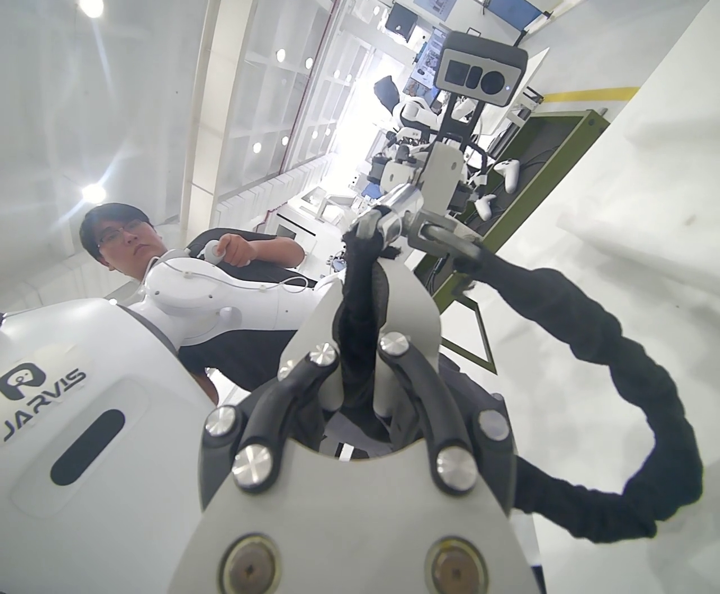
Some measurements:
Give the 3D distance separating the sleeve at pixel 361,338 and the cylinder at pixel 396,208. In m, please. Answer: 0.06
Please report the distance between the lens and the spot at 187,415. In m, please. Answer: 0.29
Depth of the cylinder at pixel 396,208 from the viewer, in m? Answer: 0.12
